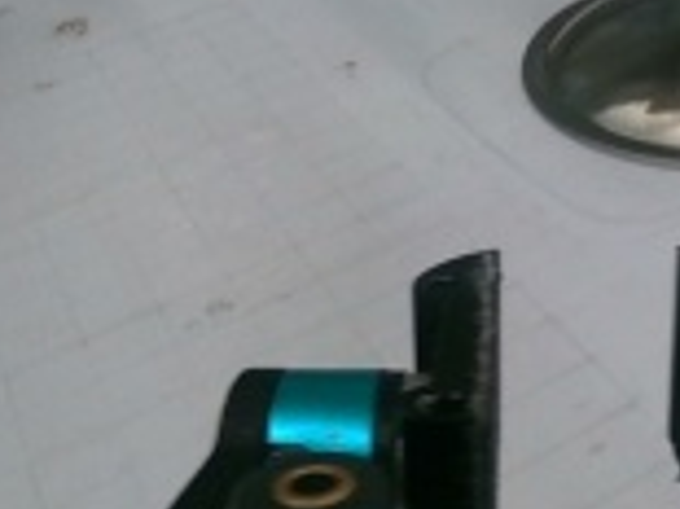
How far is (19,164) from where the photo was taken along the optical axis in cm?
39.3

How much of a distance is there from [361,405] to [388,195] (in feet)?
0.816

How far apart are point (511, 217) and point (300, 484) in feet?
0.798

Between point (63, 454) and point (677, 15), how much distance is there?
273mm

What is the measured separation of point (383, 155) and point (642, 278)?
0.369 feet

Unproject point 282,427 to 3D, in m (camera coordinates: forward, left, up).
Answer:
(0.081, 0.004, -0.015)

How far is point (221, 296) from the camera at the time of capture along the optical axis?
303mm

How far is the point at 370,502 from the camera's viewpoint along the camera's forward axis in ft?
0.216

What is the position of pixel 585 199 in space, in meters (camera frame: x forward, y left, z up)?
(0.303, -0.080, 0.018)

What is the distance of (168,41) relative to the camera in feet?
1.490

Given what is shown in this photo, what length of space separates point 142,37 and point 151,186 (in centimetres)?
12.8

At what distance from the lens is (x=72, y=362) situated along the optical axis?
296 millimetres

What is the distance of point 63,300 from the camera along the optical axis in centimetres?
31.9

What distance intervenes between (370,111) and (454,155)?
49 millimetres

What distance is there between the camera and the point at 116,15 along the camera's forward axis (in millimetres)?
488

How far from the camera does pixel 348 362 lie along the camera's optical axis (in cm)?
27.0

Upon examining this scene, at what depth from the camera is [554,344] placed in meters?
0.257

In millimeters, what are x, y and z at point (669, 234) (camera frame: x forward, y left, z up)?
(281, -101, 6)
